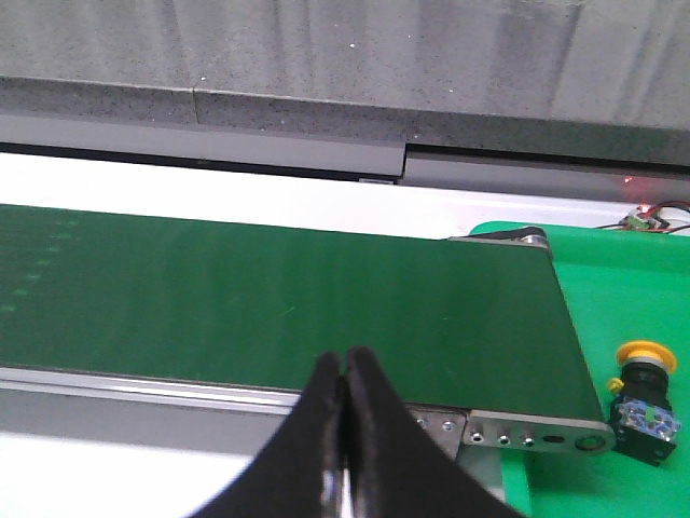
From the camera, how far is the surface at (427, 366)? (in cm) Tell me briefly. About 31.6 centimetres from the camera.
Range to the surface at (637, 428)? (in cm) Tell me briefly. 33.4 centimetres, roughly.
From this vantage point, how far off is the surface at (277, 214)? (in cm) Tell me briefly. The surface at (277, 214) sits about 53.7 centimetres away.
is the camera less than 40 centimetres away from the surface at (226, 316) yes
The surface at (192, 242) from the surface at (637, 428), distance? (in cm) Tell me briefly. Straight line: 32.3 centimetres.
